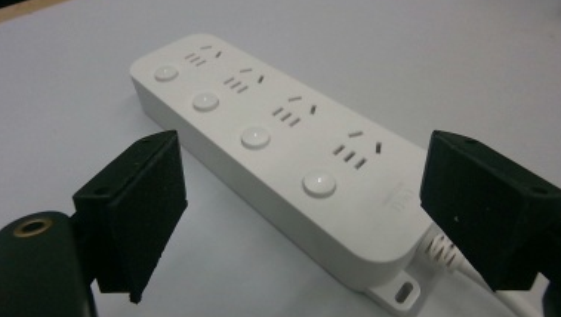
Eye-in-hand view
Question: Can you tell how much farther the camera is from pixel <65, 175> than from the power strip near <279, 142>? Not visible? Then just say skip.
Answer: I'd say 3.0 cm.

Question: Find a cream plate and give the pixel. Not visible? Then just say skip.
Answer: skip

